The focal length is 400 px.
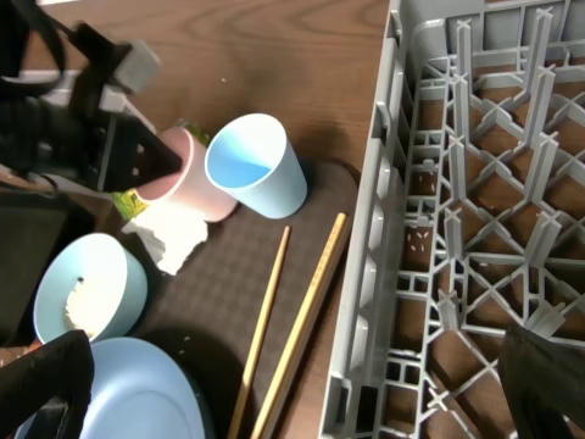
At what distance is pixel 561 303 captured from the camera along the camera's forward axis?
265 millimetres

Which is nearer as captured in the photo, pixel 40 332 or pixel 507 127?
pixel 507 127

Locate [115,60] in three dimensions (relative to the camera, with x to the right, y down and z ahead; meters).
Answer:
(-0.146, -0.131, 0.325)

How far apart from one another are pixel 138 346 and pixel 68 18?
74.6cm

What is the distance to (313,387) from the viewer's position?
318mm

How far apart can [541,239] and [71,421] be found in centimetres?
25.5

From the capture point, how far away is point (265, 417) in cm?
31.8

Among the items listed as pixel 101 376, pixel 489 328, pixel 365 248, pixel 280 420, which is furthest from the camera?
pixel 101 376

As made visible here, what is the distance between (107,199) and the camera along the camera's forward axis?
0.507 m

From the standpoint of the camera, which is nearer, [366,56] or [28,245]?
[366,56]

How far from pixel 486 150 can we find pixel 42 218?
0.554 m

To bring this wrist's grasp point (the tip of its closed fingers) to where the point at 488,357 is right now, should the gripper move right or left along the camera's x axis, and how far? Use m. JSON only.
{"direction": "right", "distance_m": 0.044}

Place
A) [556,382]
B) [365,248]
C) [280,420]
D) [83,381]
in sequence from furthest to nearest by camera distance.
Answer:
[280,420] → [365,248] → [83,381] → [556,382]

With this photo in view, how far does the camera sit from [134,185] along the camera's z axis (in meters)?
0.358

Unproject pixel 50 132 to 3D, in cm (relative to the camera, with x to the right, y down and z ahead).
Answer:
(-18.1, -6.5, 29.7)

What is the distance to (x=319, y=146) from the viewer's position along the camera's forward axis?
41.8 centimetres

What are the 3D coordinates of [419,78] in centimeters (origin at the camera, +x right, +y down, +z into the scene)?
(12.4, -13.7, 38.0)

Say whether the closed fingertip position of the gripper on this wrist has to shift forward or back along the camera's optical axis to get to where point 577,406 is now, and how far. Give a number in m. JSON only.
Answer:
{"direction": "back", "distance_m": 0.033}

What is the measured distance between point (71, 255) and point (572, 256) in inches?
18.43

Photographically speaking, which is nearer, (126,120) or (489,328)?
(489,328)

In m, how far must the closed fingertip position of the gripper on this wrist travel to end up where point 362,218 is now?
0.169

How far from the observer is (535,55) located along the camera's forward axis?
30.9 centimetres

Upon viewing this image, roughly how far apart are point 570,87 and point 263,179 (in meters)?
0.271

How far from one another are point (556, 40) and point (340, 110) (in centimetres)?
20.3

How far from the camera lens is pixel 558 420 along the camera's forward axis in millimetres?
66

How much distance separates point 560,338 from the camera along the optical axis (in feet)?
0.847

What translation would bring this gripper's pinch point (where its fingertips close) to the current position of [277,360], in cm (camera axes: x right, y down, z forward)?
(-1.4, 8.5, 24.0)
